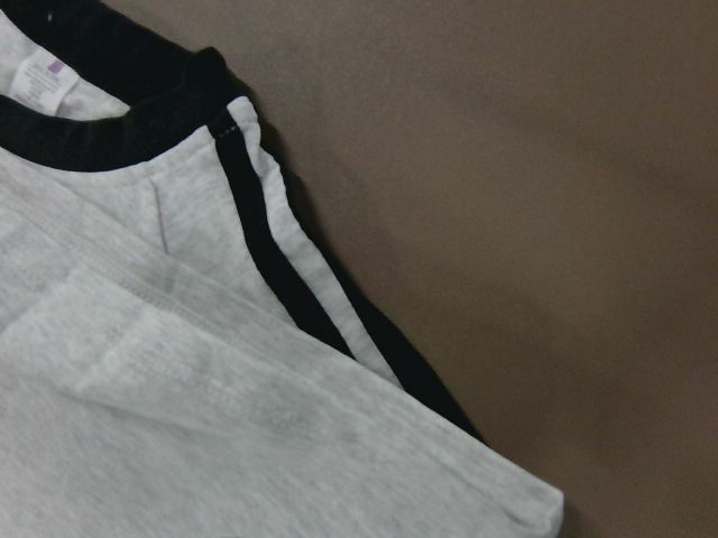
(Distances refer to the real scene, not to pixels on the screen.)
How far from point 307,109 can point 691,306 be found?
14.0 cm

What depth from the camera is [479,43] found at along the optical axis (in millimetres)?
172

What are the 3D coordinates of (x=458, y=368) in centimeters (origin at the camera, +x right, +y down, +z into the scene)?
(3.2, 3.3, 17.2)

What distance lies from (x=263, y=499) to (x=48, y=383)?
94 millimetres

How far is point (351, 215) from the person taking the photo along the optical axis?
182 mm

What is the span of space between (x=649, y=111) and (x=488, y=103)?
0.048 metres

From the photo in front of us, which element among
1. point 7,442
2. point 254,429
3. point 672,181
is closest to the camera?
point 672,181

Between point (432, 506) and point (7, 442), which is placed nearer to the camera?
point (432, 506)

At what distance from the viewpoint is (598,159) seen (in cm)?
16.2

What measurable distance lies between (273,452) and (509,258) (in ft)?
0.342

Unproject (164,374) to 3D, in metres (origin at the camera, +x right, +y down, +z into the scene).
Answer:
(-0.069, 0.038, 0.182)

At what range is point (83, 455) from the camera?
202mm

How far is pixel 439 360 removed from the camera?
0.173 meters

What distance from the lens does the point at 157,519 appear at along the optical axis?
0.195 meters

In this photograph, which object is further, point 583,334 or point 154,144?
point 154,144

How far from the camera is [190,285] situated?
0.628 ft

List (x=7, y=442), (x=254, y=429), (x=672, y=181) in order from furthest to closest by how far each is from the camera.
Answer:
1. (x=7, y=442)
2. (x=254, y=429)
3. (x=672, y=181)

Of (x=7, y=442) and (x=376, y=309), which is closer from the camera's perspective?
(x=376, y=309)

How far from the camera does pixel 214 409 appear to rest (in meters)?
0.180

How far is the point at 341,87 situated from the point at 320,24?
0.025m

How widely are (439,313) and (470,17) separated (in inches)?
3.90

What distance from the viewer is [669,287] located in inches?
6.18

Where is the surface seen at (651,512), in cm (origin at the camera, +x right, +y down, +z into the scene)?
(8.8, 7.5, 15.7)
